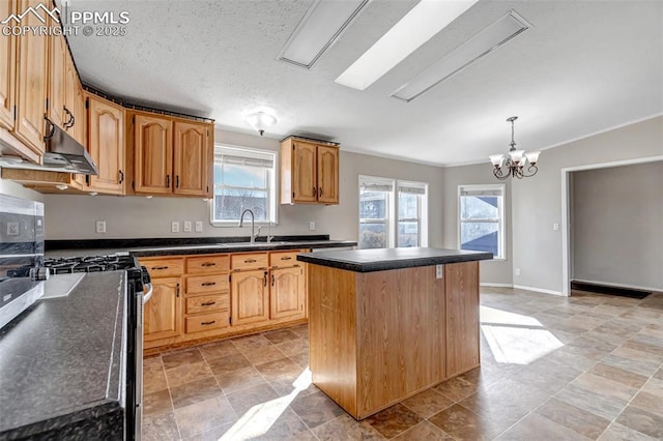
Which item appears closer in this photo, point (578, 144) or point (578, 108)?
point (578, 108)

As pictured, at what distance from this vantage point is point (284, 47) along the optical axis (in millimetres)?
2275

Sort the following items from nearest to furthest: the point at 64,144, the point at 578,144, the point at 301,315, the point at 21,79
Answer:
the point at 21,79, the point at 64,144, the point at 301,315, the point at 578,144

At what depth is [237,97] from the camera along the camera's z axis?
3.04 meters

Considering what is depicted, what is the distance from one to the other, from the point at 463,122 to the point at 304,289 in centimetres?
297

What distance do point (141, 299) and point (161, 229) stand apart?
6.42ft

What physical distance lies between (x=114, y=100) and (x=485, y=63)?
3322mm

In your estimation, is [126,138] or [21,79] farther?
[126,138]

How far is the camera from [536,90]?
3.30 m

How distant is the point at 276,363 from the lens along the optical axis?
2.67 m

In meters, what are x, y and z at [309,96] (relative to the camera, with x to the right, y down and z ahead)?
(-0.22, -1.24, 3.10)

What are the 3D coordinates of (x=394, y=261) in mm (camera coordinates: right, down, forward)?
(409, 267, 2027)

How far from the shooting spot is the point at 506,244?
18.7 feet

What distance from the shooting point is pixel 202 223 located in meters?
3.66

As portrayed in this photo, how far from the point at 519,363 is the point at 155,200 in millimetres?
3877

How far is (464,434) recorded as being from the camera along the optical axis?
69.5 inches

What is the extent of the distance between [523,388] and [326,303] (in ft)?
5.13

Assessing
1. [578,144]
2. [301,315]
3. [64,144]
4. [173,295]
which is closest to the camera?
[64,144]

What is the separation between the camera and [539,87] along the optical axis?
324 cm

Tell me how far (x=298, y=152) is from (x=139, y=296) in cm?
277

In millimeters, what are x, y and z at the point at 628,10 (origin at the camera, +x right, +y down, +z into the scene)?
(2133, -1508, 2230)

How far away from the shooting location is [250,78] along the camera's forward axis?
8.84 feet

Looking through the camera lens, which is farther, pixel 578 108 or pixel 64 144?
pixel 578 108
